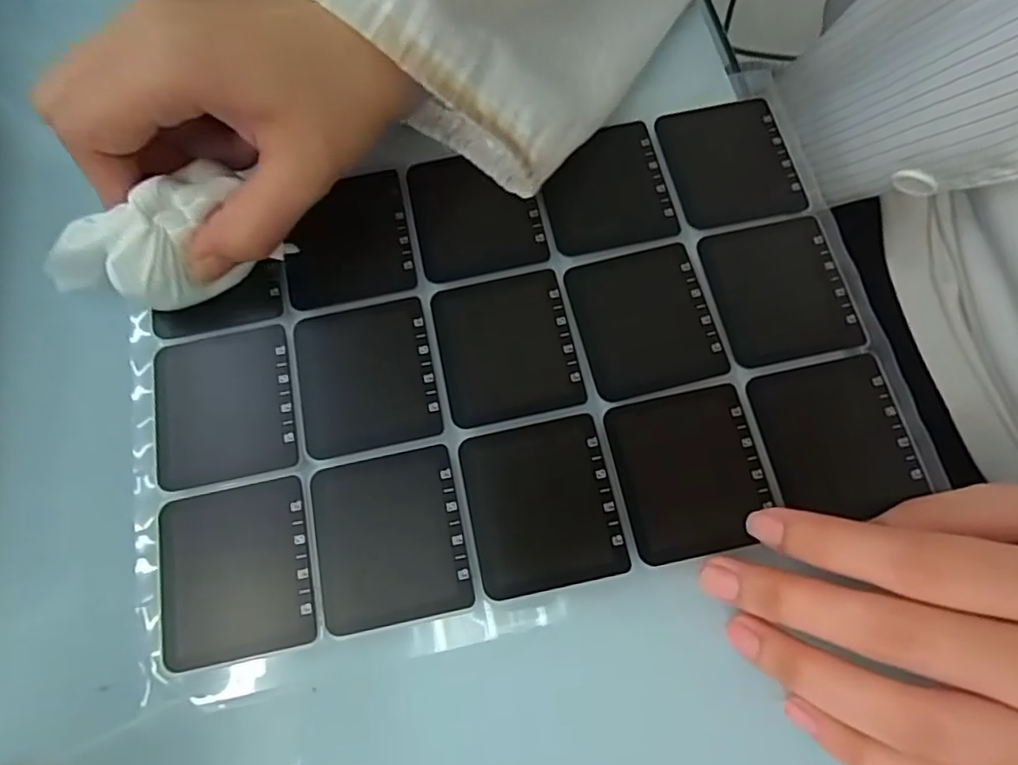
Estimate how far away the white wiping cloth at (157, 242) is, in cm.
21.6
